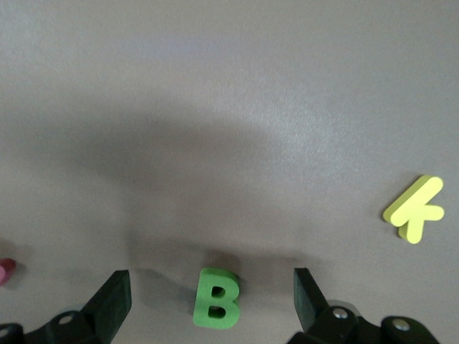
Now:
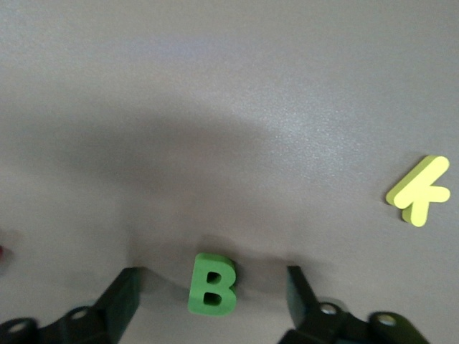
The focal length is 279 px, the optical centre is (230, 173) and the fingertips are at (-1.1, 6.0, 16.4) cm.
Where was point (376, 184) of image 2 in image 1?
[373, 202]
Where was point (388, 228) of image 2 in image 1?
[385, 245]
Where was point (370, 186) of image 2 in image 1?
[368, 204]
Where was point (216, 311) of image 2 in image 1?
[221, 323]
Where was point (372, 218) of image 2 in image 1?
[370, 234]
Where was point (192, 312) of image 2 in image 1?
[197, 324]
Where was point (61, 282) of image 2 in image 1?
[67, 289]
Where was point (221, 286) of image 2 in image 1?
[225, 300]
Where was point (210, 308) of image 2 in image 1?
[215, 321]
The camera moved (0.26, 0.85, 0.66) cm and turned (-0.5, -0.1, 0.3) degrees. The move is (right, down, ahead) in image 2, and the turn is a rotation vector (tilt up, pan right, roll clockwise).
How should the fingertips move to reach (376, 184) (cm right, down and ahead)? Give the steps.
Match in image 1: (373, 202)
Lens distortion: small
Corrected for the turn = (373, 202) rotated by (0.5, 0.1, -0.3) degrees = (374, 199)
Shift in y = 199 - 184 = 15 px
Pixels from centre = 199 - 173 = 26 px
Depth = (focal length · move down - pixels from centre · move ahead) / shift = (279 · 0.85 - 26 · 0.66) / 15 = (237.15 - 17.16) / 15 = 219.99 / 15 = 14.7 cm
Right of the camera = (x - centre x) · depth / focal length = (376 - 230) · 14.7 / 279 = 7.7 cm
Down from the camera = (y - centre y) · depth / focal length = (184 - 173) · 14.7 / 279 = 0.6 cm
Offset = (right, down, depth) - fingertips = (7.7, 0.6, 14.7) - (-1.1, 6.0, 16.4) = (8.8, -5.4, -1.7) cm
Between the fingers? no
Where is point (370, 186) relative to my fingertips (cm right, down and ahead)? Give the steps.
Match in image 1: (368, 204)
Lens distortion: small
Corrected for the turn = (368, 204) rotated by (0.5, 0.1, -0.3) degrees = (369, 201)
Shift in y = 201 - 186 = 15 px
Pixels from centre = 201 - 173 = 28 px
Depth = (focal length · move down - pixels from centre · move ahead) / shift = (279 · 0.85 - 28 · 0.66) / 15 = (237.15 - 18.48) / 15 = 218.67 / 15 = 14.6 cm
Right of the camera = (x - centre x) · depth / focal length = (370 - 230) · 14.6 / 279 = 7.3 cm
Down from the camera = (y - centre y) · depth / focal length = (186 - 173) · 14.6 / 279 = 0.7 cm
Offset = (right, down, depth) - fingertips = (7.3, 0.7, 14.6) - (-1.1, 6.0, 16.4) = (8.4, -5.3, -1.8) cm
Between the fingers? no
